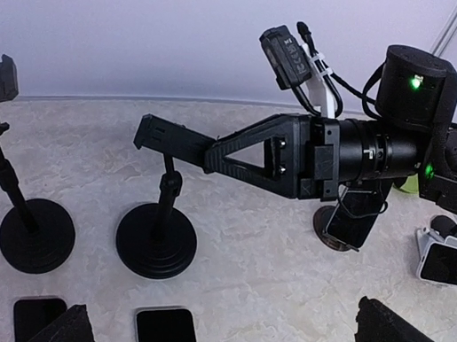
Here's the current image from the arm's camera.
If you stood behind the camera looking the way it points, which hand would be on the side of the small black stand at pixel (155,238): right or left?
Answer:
Left.
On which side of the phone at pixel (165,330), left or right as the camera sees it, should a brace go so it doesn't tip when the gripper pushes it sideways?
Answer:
Left.
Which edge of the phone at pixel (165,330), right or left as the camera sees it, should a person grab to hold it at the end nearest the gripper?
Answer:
Right.
